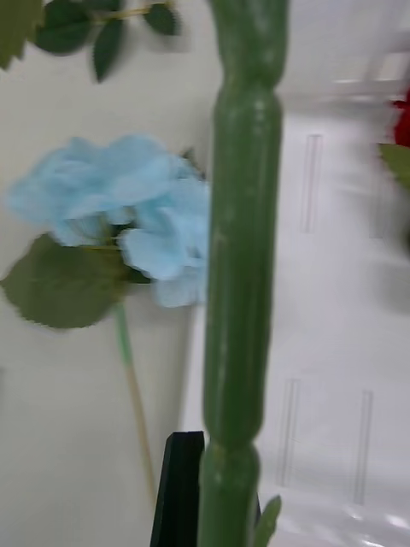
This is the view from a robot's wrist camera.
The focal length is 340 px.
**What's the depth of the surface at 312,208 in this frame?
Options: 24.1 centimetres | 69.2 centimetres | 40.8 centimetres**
24.1 centimetres

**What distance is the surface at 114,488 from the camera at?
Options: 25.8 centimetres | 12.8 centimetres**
25.8 centimetres

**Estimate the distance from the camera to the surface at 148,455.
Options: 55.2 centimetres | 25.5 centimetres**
25.5 centimetres

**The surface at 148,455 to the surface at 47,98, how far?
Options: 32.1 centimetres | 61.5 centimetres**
32.1 centimetres

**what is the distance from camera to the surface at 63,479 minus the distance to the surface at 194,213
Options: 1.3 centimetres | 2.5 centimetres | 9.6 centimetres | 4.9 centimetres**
4.9 centimetres

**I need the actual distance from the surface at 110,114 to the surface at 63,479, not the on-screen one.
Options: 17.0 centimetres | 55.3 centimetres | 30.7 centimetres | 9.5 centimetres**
30.7 centimetres

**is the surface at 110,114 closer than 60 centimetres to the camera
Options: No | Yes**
Yes

